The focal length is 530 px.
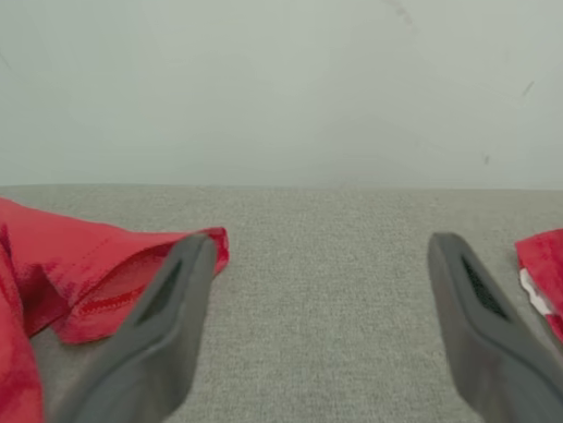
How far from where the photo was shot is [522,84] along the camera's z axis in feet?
1.943

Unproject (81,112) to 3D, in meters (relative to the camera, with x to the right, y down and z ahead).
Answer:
(-0.226, -0.112, 0.614)

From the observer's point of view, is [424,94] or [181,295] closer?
[181,295]

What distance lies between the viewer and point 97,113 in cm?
61.5

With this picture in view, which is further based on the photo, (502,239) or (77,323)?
(502,239)

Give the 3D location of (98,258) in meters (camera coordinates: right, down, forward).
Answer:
(-0.075, 0.019, 0.224)

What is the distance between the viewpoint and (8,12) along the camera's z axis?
1.835 feet

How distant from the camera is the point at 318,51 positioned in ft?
1.886

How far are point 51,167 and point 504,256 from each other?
0.539 metres

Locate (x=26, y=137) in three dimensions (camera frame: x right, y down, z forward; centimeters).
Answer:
(-29.4, -8.6, 63.1)

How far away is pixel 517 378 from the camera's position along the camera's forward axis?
0.233 ft

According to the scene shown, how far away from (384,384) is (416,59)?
445mm

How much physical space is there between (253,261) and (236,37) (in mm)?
346

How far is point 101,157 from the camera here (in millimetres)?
643

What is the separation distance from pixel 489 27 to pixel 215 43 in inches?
11.57

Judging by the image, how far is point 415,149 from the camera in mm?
634

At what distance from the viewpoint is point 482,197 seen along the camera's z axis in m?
0.372

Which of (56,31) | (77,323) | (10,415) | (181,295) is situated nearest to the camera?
(181,295)

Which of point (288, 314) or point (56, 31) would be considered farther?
point (56, 31)

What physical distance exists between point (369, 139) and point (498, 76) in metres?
0.159

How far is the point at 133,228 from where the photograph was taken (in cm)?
33.3

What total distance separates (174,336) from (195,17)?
530 mm

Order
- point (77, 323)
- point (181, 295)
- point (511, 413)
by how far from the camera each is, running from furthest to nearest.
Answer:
point (77, 323)
point (181, 295)
point (511, 413)
